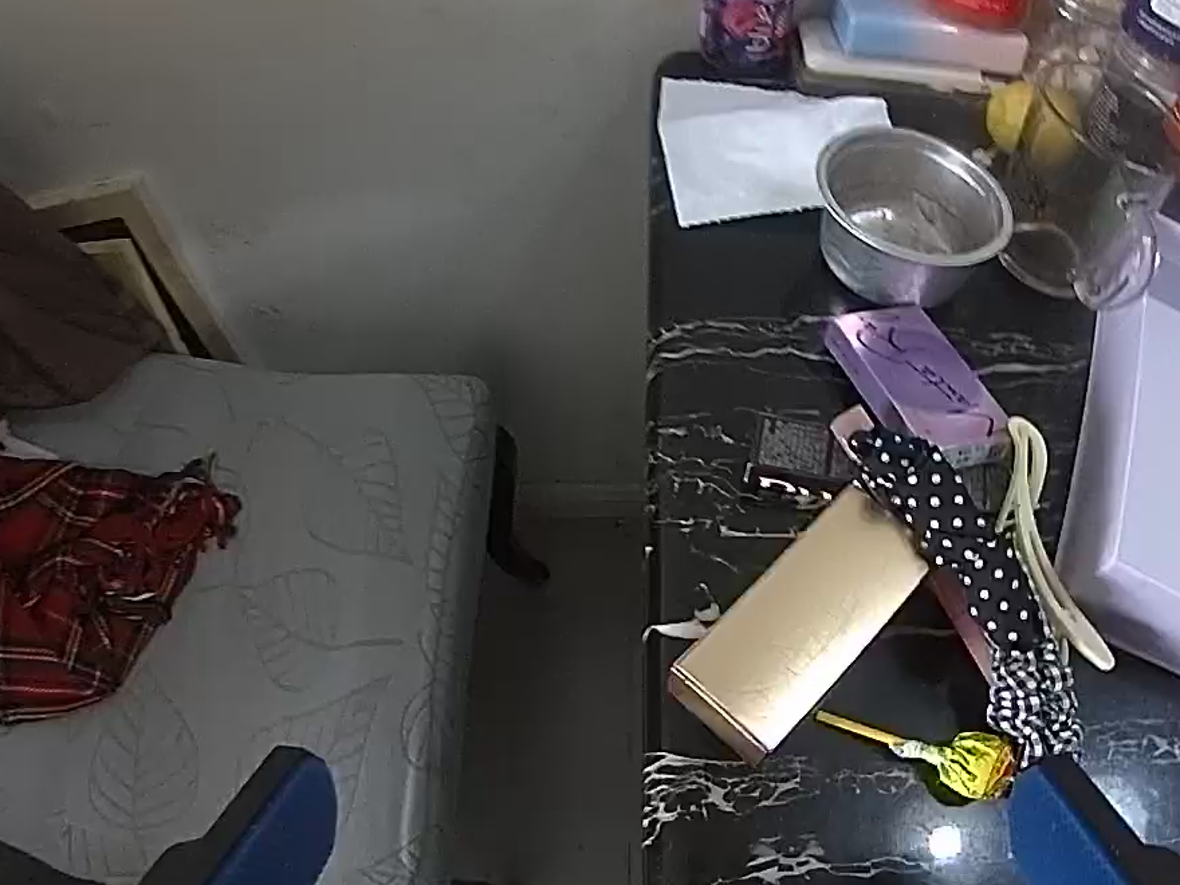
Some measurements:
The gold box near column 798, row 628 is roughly 0.043m across.
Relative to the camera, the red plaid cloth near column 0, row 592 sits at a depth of 0.486m.
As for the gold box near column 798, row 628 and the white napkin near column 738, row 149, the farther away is the white napkin.
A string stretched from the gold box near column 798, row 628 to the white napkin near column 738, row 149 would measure 0.277m.
